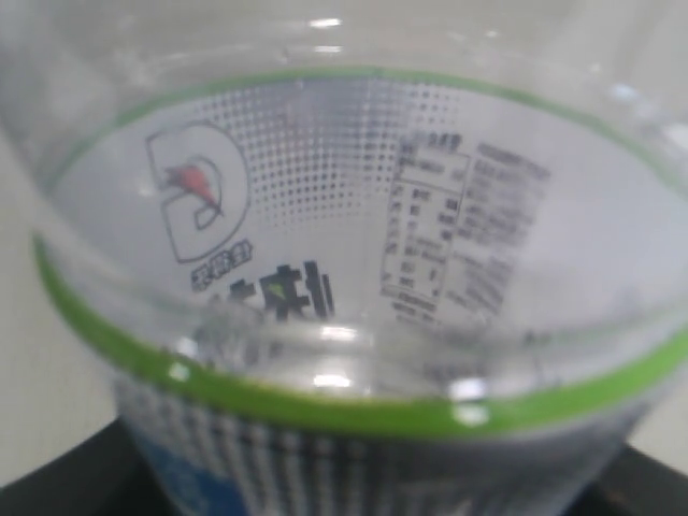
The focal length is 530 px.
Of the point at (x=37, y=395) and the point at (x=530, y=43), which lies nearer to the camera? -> point at (x=37, y=395)
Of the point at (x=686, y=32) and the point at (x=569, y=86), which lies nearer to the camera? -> point at (x=569, y=86)
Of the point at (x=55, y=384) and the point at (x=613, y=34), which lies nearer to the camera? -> point at (x=55, y=384)
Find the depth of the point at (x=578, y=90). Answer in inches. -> 11.7
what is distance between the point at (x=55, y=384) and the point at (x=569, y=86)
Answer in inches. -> 11.2
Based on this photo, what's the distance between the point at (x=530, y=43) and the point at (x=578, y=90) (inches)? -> 1.8
